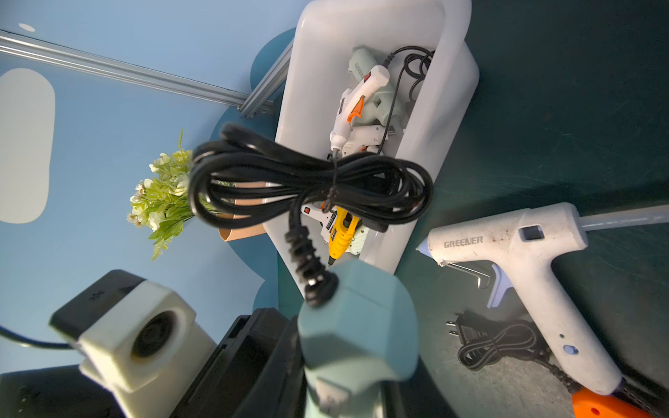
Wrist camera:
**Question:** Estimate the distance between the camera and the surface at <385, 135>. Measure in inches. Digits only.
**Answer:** 14.1

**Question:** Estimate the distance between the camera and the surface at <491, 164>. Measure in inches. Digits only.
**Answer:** 10.8

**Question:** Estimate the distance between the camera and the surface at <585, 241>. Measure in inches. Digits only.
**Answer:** 7.9

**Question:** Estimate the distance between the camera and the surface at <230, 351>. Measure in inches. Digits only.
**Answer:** 5.3

